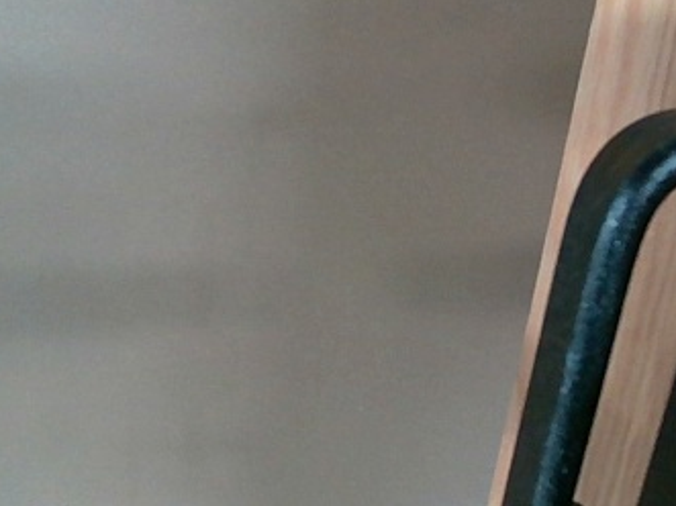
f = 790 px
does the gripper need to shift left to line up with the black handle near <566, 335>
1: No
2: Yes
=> 1: No
